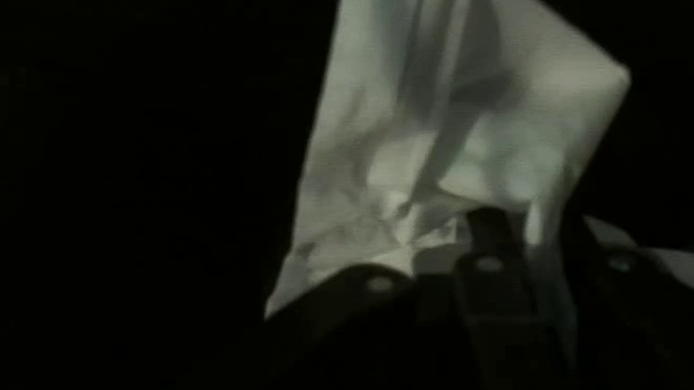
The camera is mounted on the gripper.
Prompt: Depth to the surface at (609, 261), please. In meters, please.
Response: 0.128 meters, roughly.

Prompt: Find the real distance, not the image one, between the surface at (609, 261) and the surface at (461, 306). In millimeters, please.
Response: Best guess: 29 millimeters.

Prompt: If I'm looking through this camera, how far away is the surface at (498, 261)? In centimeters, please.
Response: About 12.9 centimeters from the camera.

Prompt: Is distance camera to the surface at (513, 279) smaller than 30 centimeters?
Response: Yes

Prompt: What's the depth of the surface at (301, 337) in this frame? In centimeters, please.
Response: Maybe 10.8 centimeters.

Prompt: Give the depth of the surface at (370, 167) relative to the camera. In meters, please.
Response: The camera is 0.168 meters from the surface at (370, 167).

